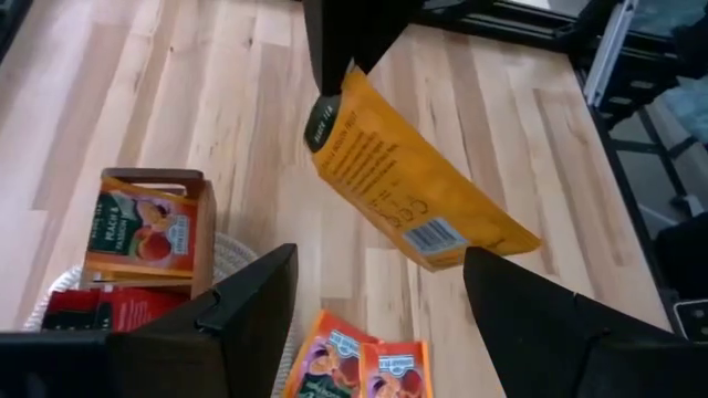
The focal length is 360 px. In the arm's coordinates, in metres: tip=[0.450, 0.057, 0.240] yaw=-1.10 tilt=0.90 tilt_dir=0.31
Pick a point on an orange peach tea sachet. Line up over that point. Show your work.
Orange peach tea sachet: at (323, 377)
Where the gripper would land: (316, 359)
Error right in the image ≈ 0.006 m
Error up in the image ≈ -0.014 m
Image right, in the arm's axes = (cos(yaw), sin(yaw)) = (cos(-1.10), sin(-1.10)) = (0.454, -0.891)
Image up, in the arm's axes = (-sin(yaw), cos(yaw)) = (0.891, 0.454)
Move = error right × image right + error up × image up = 0.006 × (0.454, -0.891) + (-0.014) × (0.891, 0.454) = (-0.010, -0.012) m
New position = tip + move = (0.450, 0.057) + (-0.010, -0.012) = (0.440, 0.045) m
Distance to move = √((-0.010)² + (-0.012)²) = 0.016 m
Already lined up (within 0.02 m)? 0.016 < 0.02, so yes
